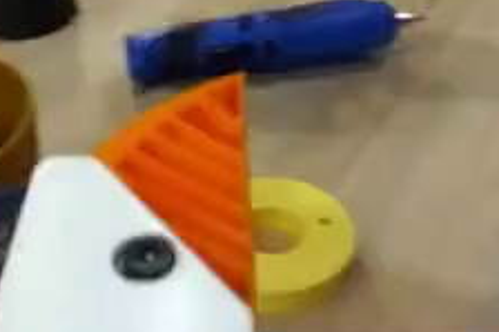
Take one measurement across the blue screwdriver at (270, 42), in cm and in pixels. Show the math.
Physical span: about 4.7 cm
Edge pixels: (266, 10), (275, 73)
Span in pixels = sqrt((275 - 266)^2 + (73 - 10)^2) = 64 px
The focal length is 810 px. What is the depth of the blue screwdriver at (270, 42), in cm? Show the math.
Distance = focal length * physical span / span in pixels = 810 * 4.7 / 64 = 59.5 cm
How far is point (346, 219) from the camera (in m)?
0.435
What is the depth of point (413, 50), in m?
0.626
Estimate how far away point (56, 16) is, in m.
0.659
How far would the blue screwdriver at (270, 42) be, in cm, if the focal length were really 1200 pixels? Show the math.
Distance = focal length * physical span / span in pixels = 1200 * 4.7 / 64 = 88.1 cm
